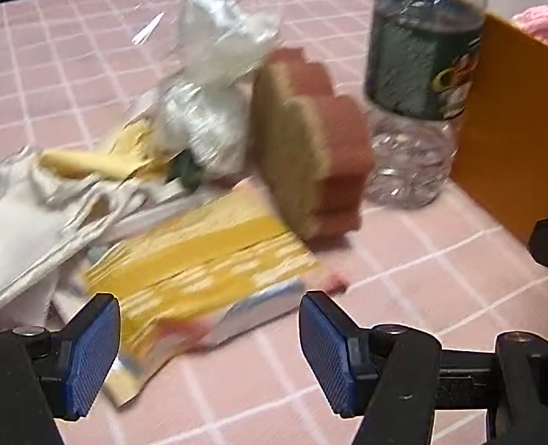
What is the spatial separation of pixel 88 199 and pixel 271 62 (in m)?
0.130

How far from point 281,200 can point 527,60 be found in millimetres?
154

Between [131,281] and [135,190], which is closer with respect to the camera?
[131,281]

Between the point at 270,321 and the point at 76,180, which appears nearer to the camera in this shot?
the point at 270,321

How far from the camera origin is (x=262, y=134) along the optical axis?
0.335 metres

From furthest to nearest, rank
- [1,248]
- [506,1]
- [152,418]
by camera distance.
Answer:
[506,1] → [1,248] → [152,418]

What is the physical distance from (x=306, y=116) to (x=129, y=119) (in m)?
0.164

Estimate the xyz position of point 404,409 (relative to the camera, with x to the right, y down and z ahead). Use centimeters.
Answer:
(1.8, 2.6, 7.6)

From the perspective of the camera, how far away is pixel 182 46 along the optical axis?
0.985 ft

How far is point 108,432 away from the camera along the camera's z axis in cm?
22.2

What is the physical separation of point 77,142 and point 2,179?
77 mm

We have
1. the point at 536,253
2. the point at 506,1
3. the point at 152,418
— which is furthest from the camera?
the point at 506,1

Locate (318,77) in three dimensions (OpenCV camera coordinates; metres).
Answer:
(0.025, -0.079, 0.313)

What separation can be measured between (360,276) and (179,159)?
115 mm

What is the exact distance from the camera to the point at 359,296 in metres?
0.288

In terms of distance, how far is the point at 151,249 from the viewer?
0.844 ft

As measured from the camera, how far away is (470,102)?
0.327 meters

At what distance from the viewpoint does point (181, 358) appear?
253 mm

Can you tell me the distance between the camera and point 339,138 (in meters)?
0.274

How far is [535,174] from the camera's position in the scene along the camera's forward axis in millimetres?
299

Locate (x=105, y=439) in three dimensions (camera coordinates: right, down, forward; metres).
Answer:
(-0.066, 0.089, 0.219)

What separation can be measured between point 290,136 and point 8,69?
290mm
